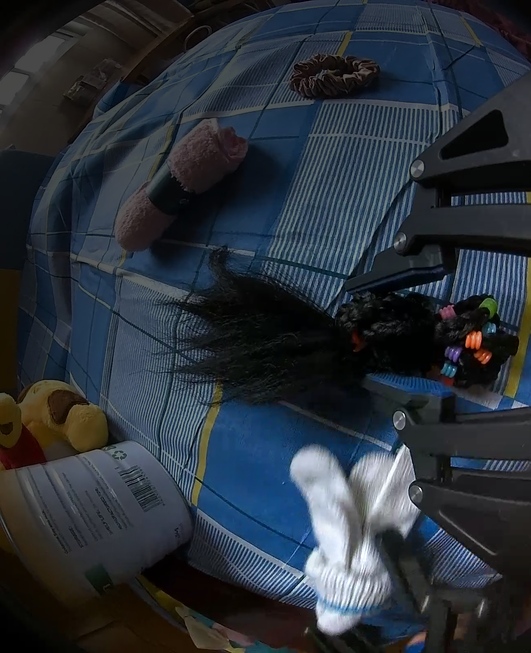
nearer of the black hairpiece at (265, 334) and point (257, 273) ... the black hairpiece at (265, 334)
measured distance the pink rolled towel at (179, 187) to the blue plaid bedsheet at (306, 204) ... 9.1 centimeters
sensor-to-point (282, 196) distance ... 14.0 centimeters
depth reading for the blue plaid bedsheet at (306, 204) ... 13.4 centimeters
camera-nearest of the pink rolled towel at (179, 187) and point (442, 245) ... point (442, 245)
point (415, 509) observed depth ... 9.9 centimeters
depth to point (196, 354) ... 16.2 centimeters
